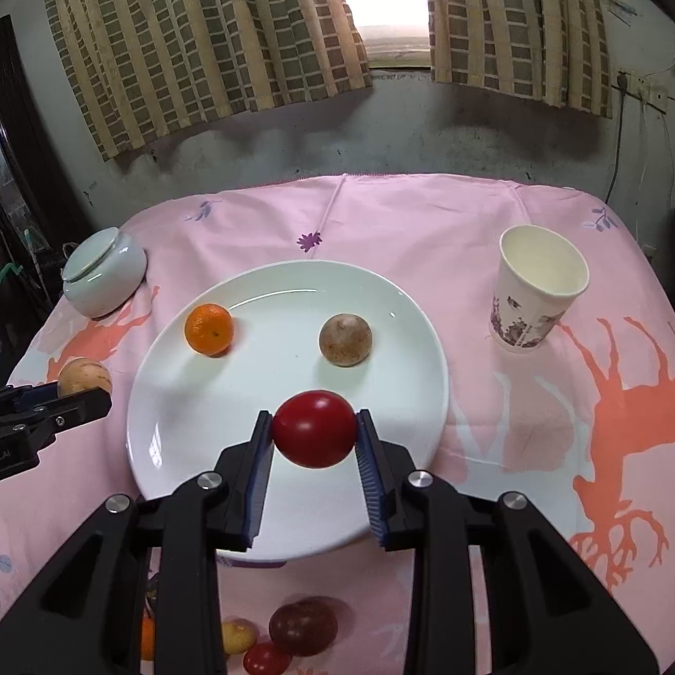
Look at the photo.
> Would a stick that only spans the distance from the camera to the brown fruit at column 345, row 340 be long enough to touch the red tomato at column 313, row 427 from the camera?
yes
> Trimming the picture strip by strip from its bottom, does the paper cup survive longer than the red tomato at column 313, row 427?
yes
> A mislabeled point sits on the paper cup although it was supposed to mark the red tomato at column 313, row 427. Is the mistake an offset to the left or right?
right
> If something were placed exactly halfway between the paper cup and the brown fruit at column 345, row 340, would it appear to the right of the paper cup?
no
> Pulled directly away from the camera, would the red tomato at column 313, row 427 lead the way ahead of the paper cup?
no
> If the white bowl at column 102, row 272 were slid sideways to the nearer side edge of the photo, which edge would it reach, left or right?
left
